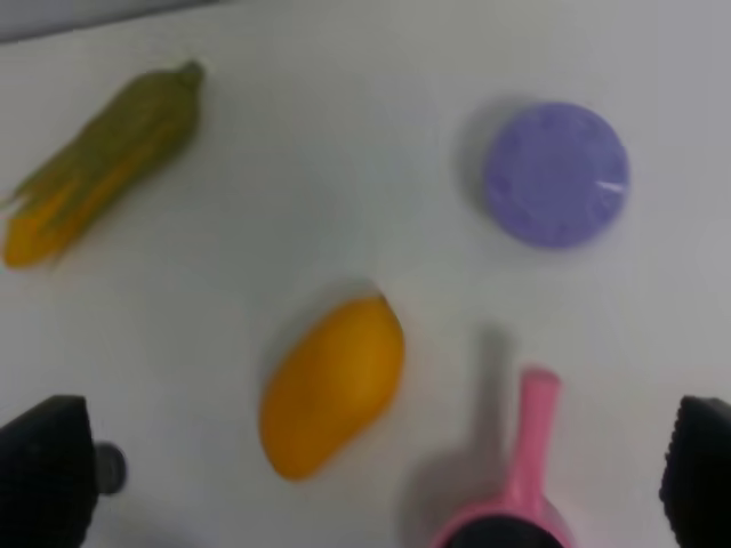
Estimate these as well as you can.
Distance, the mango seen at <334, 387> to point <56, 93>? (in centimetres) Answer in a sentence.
The distance from the mango seen at <334, 387> to point <56, 93> is 32.3 cm.
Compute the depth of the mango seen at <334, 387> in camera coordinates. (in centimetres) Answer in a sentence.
The mango seen at <334, 387> is at a depth of 39.5 cm.
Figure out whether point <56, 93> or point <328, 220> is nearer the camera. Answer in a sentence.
Of point <328, 220> and point <56, 93>, the lower depth value goes to point <328, 220>.
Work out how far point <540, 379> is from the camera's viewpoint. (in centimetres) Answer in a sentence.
Point <540, 379> appears at a camera distance of 37.1 cm.
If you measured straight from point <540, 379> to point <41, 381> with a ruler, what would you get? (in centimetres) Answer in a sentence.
Point <540, 379> and point <41, 381> are 36.6 cm apart.
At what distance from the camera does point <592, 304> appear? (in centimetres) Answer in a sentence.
The estimated depth of point <592, 304> from the camera is 40.9 cm.
